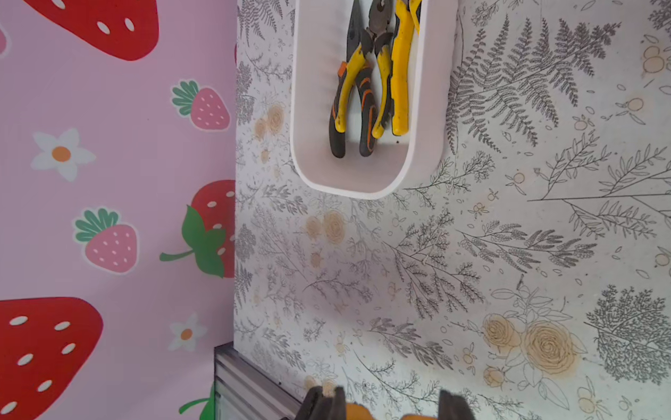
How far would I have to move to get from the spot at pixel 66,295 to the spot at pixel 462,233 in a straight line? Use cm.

~54.7cm

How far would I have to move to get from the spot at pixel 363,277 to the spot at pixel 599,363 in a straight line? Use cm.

~24.1cm

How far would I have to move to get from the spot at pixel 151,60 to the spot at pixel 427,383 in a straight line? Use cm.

~57.9cm

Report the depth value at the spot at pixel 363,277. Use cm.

~41.4cm

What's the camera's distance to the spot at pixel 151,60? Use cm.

~59.7cm

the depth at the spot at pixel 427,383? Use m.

~0.351m

